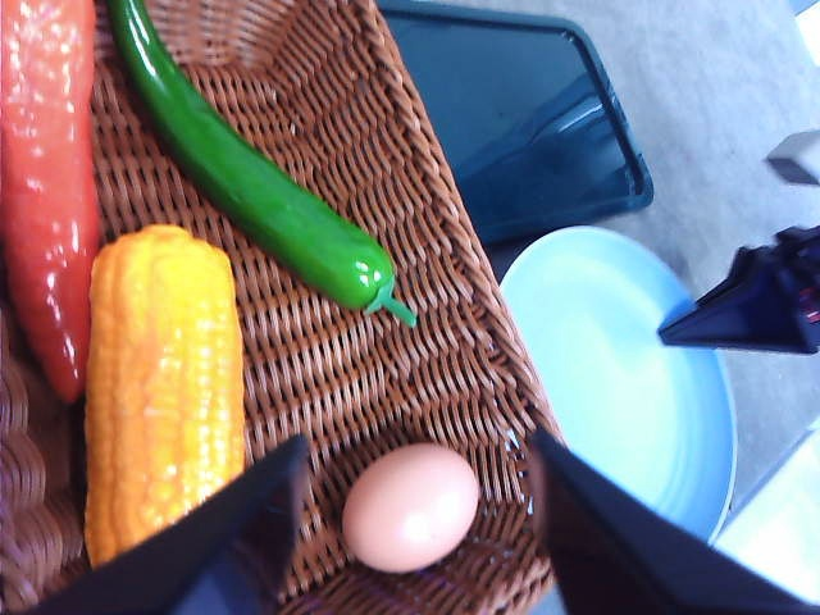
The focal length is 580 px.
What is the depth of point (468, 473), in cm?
23.9
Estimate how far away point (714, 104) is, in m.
0.596
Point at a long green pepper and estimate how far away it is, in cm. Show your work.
Pixel: (286, 218)
Endpoints: (114, 37), (378, 307)
Apparent size = √((378 − 114)² + (307 − 37)²) = 378 px
Real size ≈ 14.2 cm
Distance = focal length × real size / apparent size = 580 × 14.2 / 378 = 21.8 cm
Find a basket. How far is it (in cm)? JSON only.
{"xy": [305, 76], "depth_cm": 28.2}
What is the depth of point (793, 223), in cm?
61.4
